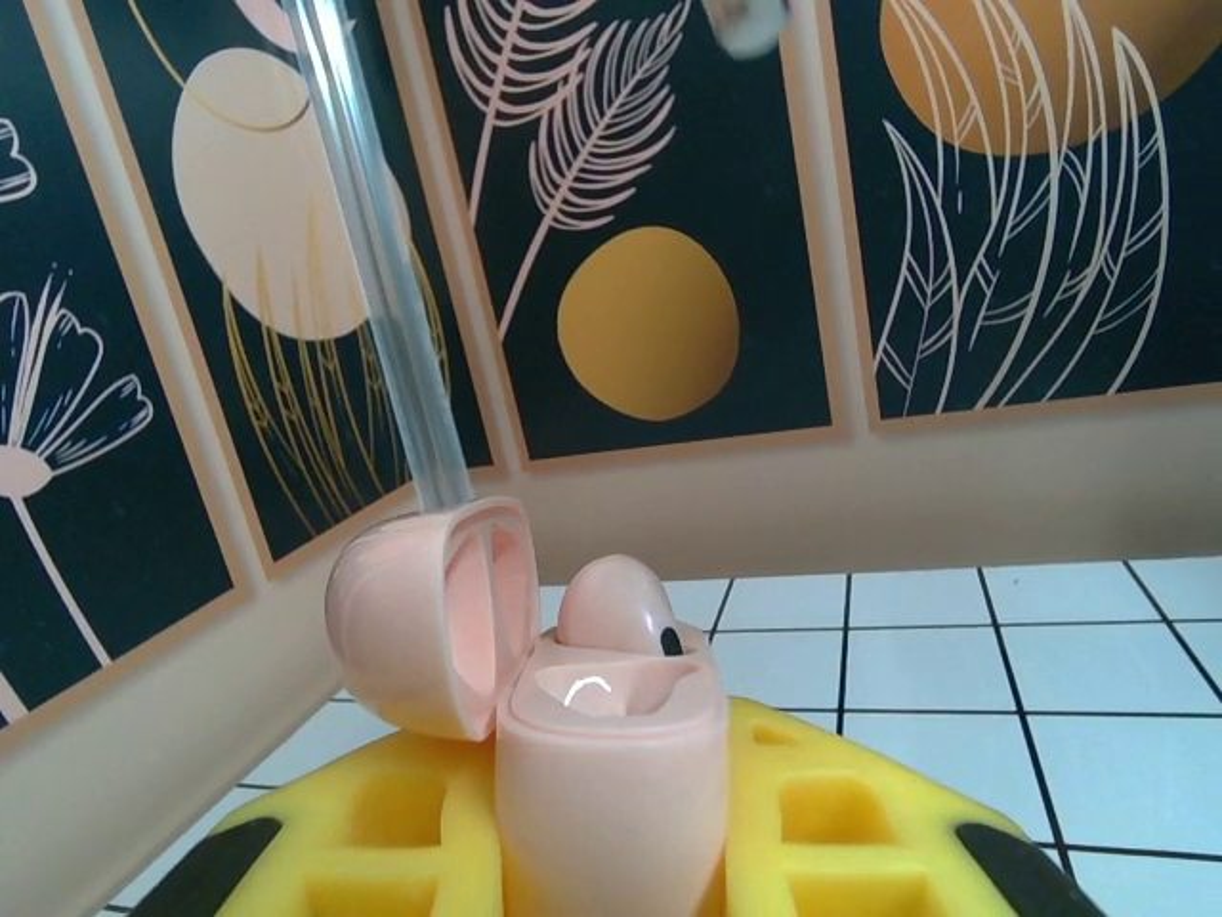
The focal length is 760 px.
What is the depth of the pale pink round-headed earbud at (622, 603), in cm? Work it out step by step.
Real size ~ 1.2 cm
Endpoints: (564, 597), (670, 609)
Size in pixels = sqrt((670 - 564)**2 + (609 - 597)**2) = 107 px
Depth = focal length * real size / size in pixels = 760 * 1.2 / 107 = 8.5 cm
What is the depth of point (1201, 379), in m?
0.579
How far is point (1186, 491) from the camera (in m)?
0.604
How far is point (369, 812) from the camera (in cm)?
6.9
